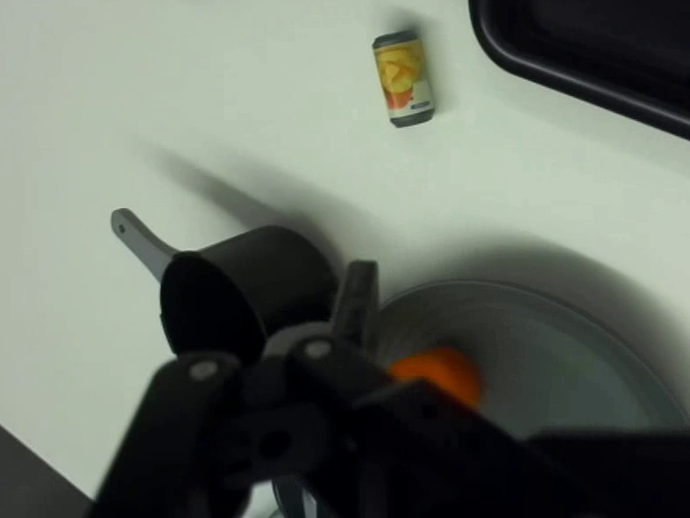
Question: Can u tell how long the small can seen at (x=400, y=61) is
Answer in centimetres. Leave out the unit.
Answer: 5.3

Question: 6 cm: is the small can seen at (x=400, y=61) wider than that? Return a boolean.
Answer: false

